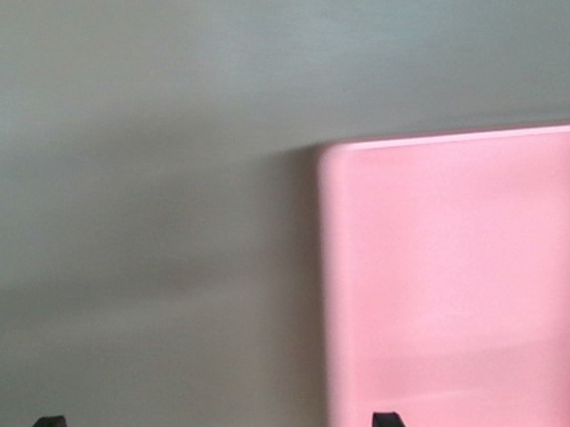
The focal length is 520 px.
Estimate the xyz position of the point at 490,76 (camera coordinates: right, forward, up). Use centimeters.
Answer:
(15.3, 39.6, 10.2)

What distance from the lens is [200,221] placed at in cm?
40.8

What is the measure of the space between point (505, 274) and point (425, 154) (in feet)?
0.42

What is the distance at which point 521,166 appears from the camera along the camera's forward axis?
417 mm

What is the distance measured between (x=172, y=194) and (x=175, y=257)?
0.05 metres

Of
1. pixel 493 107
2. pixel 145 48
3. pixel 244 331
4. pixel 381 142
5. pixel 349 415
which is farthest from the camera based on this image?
pixel 349 415

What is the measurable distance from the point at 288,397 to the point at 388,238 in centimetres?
16.8

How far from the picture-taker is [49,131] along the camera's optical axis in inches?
14.99

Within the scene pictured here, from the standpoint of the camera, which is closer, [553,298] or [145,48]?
[145,48]

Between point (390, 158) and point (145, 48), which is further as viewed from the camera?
point (390, 158)

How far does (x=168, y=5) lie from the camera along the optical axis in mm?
366

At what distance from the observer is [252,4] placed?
37.0 cm

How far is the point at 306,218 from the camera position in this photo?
414mm

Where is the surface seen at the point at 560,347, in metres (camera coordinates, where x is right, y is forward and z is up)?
(0.244, 0.464, -0.120)

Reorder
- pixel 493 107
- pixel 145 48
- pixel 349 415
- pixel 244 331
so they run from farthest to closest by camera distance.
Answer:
pixel 349 415, pixel 244 331, pixel 493 107, pixel 145 48

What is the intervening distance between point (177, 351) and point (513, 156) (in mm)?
318

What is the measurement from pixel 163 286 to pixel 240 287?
6.4 centimetres

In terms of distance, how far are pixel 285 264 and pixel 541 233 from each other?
0.21m

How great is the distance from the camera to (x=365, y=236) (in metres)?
0.42

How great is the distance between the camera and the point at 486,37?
0.39m

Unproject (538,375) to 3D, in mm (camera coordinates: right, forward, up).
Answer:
(229, 470, -147)

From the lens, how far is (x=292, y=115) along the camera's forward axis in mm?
392

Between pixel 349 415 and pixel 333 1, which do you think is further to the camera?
pixel 349 415
